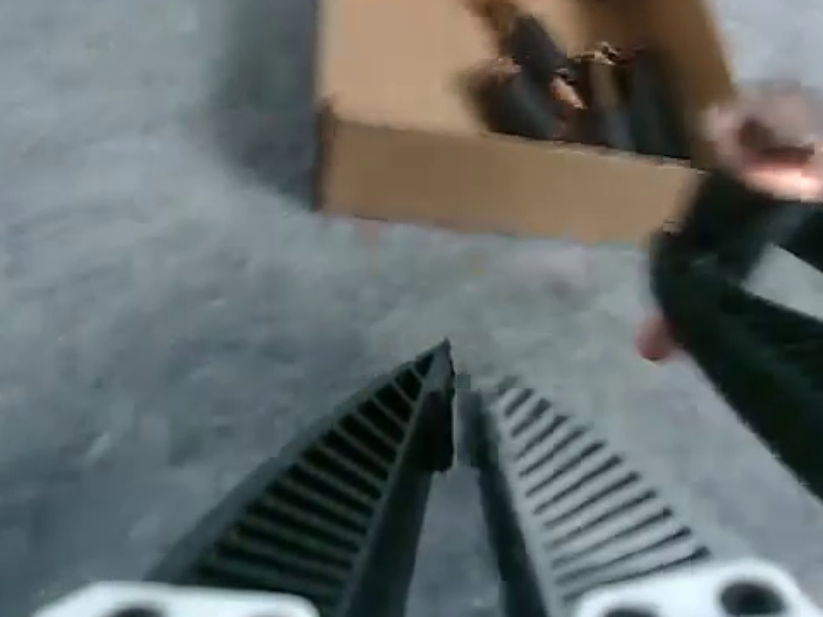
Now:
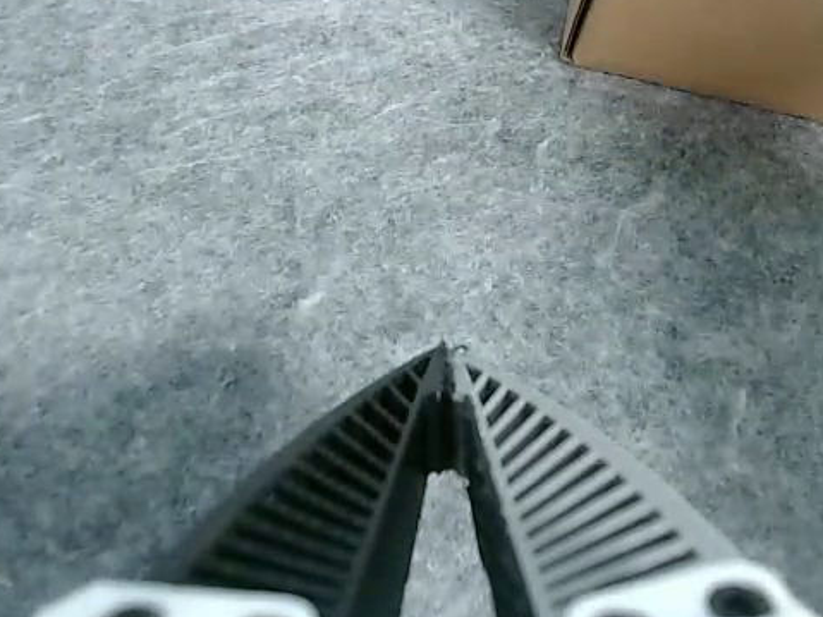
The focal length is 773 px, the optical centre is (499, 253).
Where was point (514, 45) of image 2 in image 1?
[268, 201]
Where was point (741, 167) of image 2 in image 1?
[469, 280]
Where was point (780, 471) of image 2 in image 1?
hidden
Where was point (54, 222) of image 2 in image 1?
out of view
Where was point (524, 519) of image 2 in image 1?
on the gripper
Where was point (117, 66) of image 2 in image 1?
out of view
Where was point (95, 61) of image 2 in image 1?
out of view
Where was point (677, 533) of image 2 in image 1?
on the gripper
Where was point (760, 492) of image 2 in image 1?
hidden
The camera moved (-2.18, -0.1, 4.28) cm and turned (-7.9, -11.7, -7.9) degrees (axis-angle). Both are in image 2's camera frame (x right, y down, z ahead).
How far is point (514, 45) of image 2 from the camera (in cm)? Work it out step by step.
Same point in image 1: (268, 201)
Lens distortion: small
Without the rotation = (268, 201) rotated by (7.9, 11.7, 7.9) degrees = (445, 76)
Parallax in x = 445 - 514 = -69 px
Pixels from centre = 445 - 499 = -54 px
Depth = (focal length * move right - pixels from centre * move ahead) / parallax = (773 * (-2.18) - (-54) * 4.28) / (-69) = (-1685.14 - (-231.12)) / (-69) = -1454.02 / (-69) = 21.1 cm
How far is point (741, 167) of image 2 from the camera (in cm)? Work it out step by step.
Same point in image 1: (469, 280)
Lens distortion: small
Without the rotation = (469, 280) rotated by (7.9, 11.7, 7.9) degrees = (632, 179)
Parallax in x = 632 - 741 = -109 px
Pixels from centre = 632 - 499 = 133 px
Depth = (focal length * move right - pixels from centre * move ahead) / parallax = (773 * (-2.18) - 133 * 4.28) / (-109) = (-1685.14 - 569.24) / (-109) = -2254.38 / (-109) = 20.7 cm
